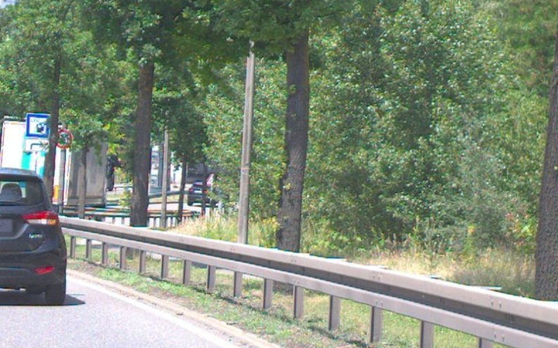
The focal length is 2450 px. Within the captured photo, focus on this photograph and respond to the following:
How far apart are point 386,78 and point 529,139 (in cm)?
405

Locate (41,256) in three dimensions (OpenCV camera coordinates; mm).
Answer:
(-2639, 914, 27099)

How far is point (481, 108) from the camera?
45.9 m

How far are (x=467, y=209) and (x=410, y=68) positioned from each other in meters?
3.81

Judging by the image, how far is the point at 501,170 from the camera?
43377 millimetres

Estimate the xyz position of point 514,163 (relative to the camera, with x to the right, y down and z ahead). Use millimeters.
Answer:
(4129, -187, 43225)

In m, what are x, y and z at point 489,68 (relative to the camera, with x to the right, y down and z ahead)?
(3.95, -1.97, 46.24)

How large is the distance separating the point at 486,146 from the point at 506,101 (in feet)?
24.0

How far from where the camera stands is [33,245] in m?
27.1

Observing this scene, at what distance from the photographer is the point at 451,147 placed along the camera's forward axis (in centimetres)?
4604

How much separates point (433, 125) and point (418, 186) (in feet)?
4.85

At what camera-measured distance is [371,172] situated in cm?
4796

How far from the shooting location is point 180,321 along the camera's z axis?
25.0 metres

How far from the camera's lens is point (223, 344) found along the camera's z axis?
21633 mm

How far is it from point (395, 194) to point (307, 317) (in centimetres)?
2318

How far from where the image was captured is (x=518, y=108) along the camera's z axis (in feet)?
151

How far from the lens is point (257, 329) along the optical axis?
76.1ft
